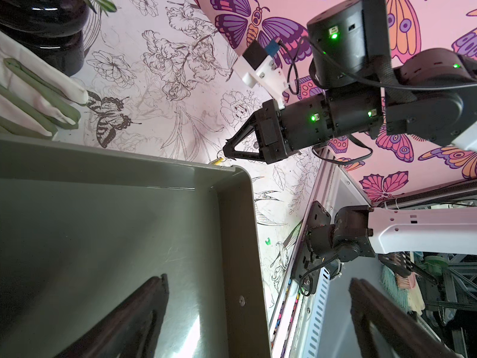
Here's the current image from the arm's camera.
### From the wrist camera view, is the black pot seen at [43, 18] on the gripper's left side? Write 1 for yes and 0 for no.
1

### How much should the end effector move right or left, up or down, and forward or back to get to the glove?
The fingertips need to go 27 cm left, 6 cm up and 19 cm forward.

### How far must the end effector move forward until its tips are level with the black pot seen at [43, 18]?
20 cm forward.

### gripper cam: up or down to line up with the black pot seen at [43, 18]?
Nudge it up.

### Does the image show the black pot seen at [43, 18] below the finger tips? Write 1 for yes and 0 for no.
0.

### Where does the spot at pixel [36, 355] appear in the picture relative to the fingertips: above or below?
In the picture, the spot at pixel [36, 355] is below the fingertips.

